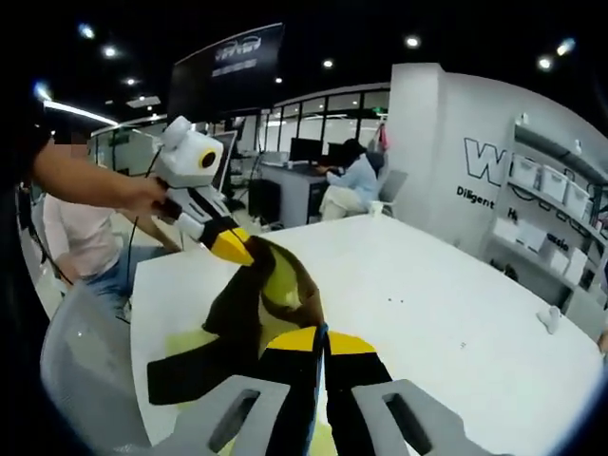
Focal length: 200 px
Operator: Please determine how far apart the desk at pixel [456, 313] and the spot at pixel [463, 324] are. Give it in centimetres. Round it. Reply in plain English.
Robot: The distance from the desk at pixel [456, 313] to the spot at pixel [463, 324] is 4 centimetres.
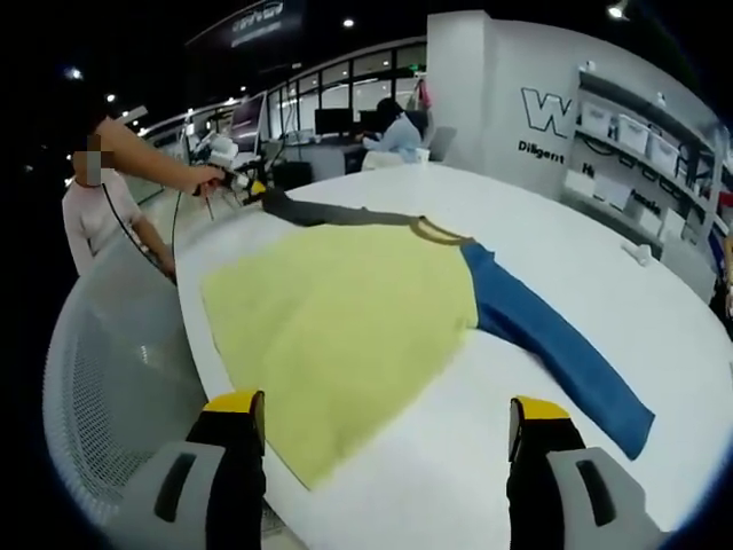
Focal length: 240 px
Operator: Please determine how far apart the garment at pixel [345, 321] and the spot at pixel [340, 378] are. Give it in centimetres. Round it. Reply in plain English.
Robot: The distance from the garment at pixel [345, 321] to the spot at pixel [340, 378] is 8 centimetres.
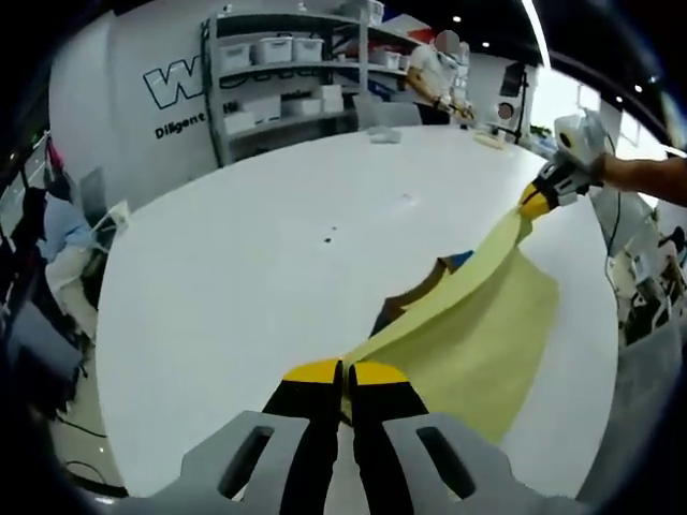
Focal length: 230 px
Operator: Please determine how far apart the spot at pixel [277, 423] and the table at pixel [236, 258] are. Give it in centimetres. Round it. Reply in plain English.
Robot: The distance from the spot at pixel [277, 423] to the table at pixel [236, 258] is 33 centimetres.
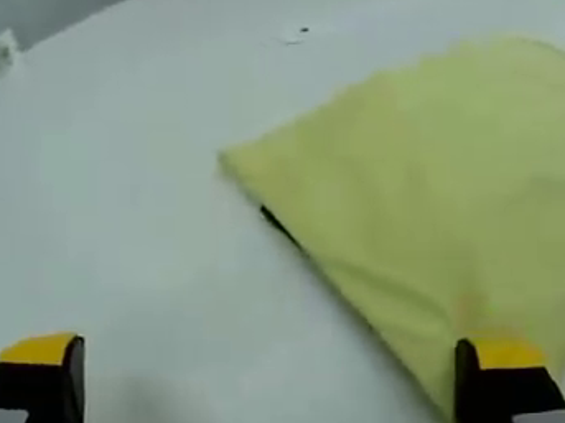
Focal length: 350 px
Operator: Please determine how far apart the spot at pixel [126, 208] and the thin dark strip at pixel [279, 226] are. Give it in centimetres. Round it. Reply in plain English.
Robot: The distance from the spot at pixel [126, 208] to the thin dark strip at pixel [279, 226] is 10 centimetres.
